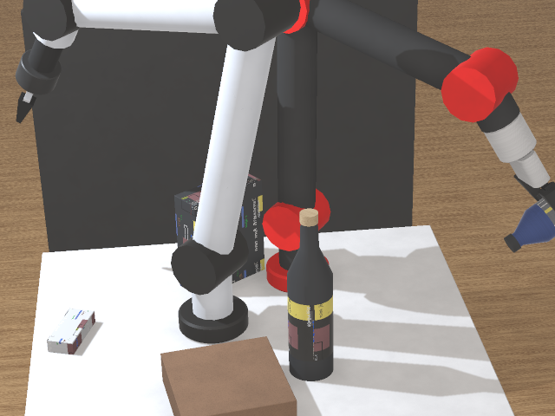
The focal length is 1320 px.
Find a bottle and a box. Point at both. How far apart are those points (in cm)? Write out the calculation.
Bottle: at (533, 226), depth ~ 216.6 cm
Box: at (71, 331), depth ~ 233.8 cm
Gap across the image ~ 80.7 cm
Depth gap = 233.8 - 216.6 = 17.2 cm
Distance = sqrt(gap across the image**2 + depth gap**2) = sqrt(80.7**2 + 17.2**2) = 82.5 cm
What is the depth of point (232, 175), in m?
2.185
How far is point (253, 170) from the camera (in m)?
2.868
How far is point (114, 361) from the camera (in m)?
2.294
